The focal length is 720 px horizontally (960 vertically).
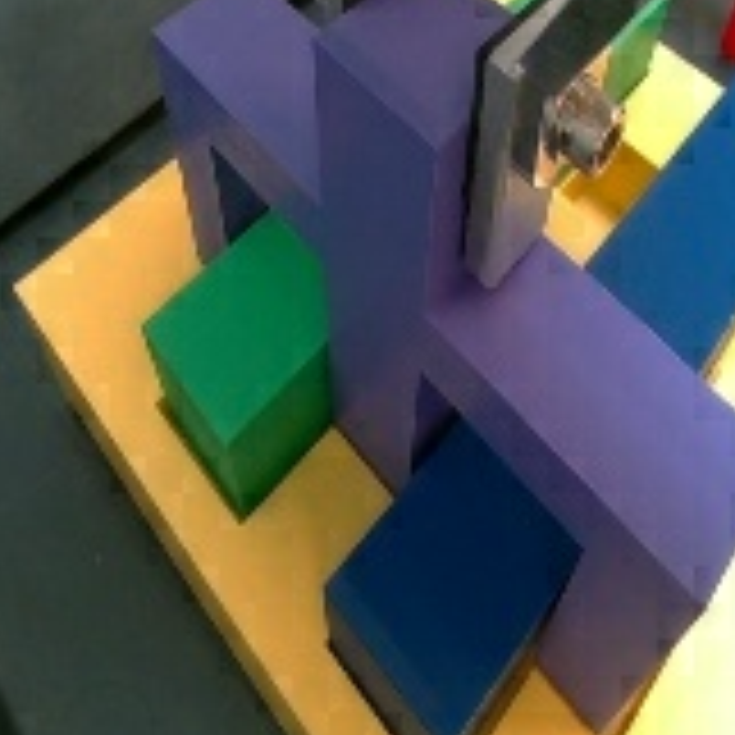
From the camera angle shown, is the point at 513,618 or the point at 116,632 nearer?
the point at 513,618

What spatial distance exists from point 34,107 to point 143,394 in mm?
150

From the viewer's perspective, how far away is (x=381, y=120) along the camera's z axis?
121 mm

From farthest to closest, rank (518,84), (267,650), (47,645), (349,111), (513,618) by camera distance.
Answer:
(47,645) → (267,650) → (513,618) → (349,111) → (518,84)

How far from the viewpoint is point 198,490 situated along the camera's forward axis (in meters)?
0.200

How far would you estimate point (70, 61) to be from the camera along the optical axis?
0.312m

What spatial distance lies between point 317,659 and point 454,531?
0.045 metres

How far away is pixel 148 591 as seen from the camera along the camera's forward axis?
24.4cm

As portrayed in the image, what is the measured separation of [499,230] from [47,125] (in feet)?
0.829

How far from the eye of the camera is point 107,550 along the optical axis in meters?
0.250

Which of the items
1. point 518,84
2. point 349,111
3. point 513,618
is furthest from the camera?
point 513,618

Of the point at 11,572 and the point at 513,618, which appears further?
the point at 11,572

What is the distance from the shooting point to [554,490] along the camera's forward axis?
13.6cm

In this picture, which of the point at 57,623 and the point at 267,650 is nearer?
the point at 267,650

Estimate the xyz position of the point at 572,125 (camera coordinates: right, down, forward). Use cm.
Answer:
(3.2, -2.8, 10.9)

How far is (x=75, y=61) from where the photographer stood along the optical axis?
1.026 feet

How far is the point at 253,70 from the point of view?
0.569 feet

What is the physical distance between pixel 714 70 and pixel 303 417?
0.279m

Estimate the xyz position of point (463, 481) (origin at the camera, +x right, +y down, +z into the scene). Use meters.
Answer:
(0.022, 0.020, 0.168)

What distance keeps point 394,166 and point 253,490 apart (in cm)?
9.4

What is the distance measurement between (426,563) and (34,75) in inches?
9.77

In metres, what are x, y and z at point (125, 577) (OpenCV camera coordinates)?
(-0.082, 0.053, 0.246)

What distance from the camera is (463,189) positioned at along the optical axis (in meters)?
0.127
